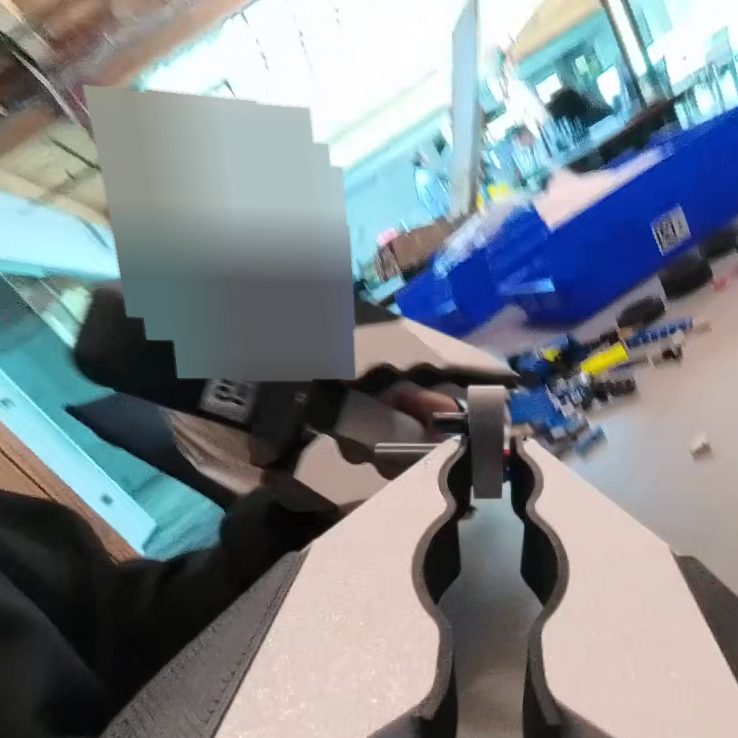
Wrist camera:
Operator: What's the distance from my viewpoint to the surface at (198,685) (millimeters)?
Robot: Depth: 71 millimeters.
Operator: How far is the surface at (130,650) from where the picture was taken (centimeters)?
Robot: The camera is 38.3 centimeters from the surface at (130,650).
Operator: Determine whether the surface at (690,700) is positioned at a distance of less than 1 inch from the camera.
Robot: Nope
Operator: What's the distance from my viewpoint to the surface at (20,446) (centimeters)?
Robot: Approximately 92.5 centimeters.
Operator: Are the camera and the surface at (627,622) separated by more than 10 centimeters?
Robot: Nope
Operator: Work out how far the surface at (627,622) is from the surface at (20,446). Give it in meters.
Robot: ~0.997 meters
